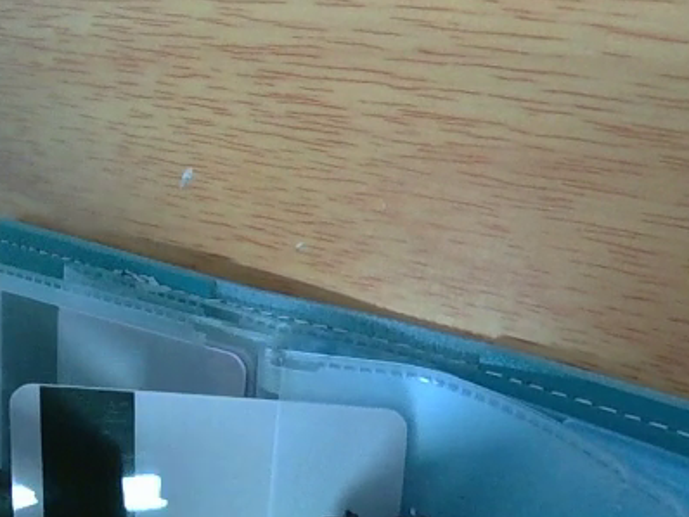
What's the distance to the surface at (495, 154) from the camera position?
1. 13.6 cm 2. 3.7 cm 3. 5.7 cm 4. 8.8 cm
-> 4. 8.8 cm
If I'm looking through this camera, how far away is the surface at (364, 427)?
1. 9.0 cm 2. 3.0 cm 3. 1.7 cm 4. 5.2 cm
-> 1. 9.0 cm
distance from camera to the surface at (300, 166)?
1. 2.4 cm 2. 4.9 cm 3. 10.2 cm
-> 3. 10.2 cm
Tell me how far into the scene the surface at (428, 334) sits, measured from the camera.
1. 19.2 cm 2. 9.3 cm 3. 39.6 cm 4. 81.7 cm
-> 2. 9.3 cm
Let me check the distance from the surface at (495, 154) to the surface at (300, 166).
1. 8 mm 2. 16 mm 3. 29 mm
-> 3. 29 mm
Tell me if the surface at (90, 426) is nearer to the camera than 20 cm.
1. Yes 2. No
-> 1. Yes
